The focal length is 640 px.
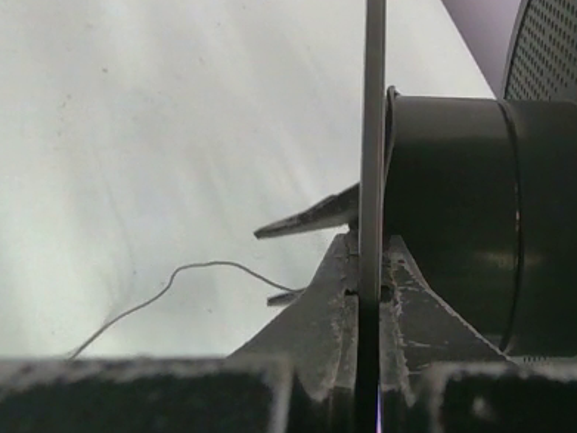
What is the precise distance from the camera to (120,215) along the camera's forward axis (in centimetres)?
55.5

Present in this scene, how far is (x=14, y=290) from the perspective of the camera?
490mm

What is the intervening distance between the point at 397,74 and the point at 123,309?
1.594 ft

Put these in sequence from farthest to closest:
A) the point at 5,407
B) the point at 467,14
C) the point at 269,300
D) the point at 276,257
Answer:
the point at 467,14 → the point at 276,257 → the point at 269,300 → the point at 5,407

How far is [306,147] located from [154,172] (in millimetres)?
175

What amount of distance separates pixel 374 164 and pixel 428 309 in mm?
27

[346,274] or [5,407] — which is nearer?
[5,407]

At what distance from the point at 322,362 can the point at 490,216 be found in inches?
3.54

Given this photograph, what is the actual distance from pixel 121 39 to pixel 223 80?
0.107m

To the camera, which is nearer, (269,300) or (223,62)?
(269,300)

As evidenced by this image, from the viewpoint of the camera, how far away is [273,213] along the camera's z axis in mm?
631

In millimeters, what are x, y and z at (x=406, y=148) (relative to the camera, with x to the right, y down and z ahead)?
(30, -17, 160)

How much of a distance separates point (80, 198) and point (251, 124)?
0.196 m

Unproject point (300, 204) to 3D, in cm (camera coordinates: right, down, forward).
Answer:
(1.4, -1.3, 65.2)

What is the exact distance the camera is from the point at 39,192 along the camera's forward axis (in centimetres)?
53.1

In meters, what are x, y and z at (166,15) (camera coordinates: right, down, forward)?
(-0.127, -0.213, 0.680)

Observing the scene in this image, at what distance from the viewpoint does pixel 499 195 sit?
0.154m

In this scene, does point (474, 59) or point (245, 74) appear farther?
point (474, 59)

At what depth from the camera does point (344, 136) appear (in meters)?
0.726

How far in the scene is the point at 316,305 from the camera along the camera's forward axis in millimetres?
101

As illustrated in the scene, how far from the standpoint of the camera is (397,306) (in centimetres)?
9.9

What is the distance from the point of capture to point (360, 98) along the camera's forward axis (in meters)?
0.769

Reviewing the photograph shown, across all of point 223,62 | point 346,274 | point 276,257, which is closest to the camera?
point 346,274
